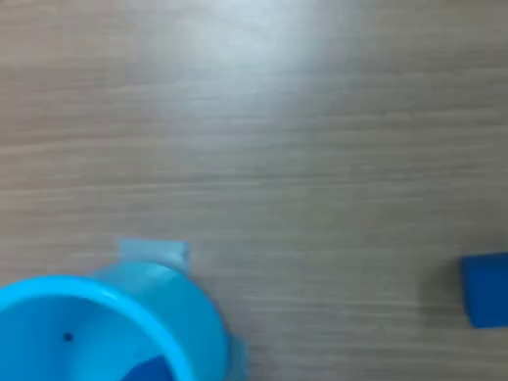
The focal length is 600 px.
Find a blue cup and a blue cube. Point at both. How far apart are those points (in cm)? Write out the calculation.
Blue cup: at (85, 342), depth ≈ 28.6 cm
Blue cube: at (499, 289), depth ≈ 24.2 cm
Difference across the image ≈ 18.5 cm
Depth difference = 28.6 - 24.2 = 4.4 cm
Straight-line distance = √(difference across the image² + depth difference²) = √(18.5² + 4.4²) = 19.0 cm
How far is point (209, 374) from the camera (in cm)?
24.2
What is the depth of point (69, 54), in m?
0.271
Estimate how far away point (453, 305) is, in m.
0.272
